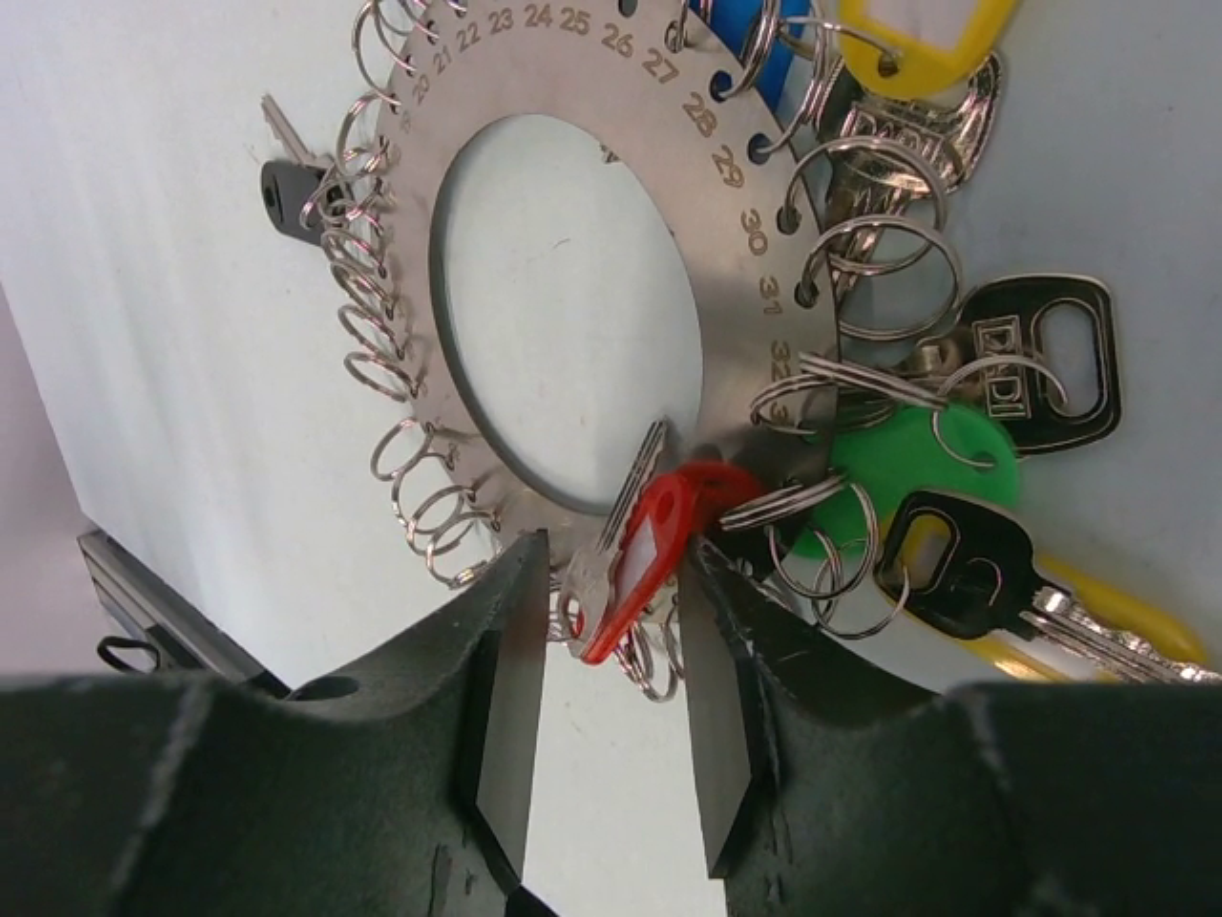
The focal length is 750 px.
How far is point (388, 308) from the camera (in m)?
0.209
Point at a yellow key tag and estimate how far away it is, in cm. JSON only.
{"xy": [940, 39], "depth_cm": 9.6}
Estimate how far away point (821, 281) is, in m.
0.114
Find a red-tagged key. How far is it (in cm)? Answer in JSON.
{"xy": [690, 497], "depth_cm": 13.5}
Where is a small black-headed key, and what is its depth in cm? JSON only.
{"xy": [986, 587], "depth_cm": 11.0}
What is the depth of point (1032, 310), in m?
0.102
